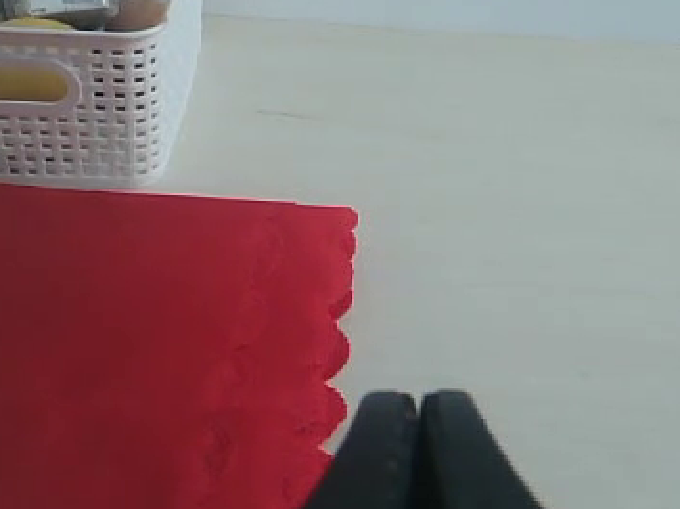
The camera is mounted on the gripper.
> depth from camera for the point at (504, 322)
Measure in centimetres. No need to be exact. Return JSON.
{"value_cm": 42}
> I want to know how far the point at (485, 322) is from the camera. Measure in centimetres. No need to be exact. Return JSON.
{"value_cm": 42}
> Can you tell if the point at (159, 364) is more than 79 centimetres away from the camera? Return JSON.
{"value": false}
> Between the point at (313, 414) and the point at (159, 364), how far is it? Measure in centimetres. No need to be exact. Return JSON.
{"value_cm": 6}
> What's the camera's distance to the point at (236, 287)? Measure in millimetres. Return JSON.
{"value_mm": 414}
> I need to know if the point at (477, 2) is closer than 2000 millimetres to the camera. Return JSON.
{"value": true}
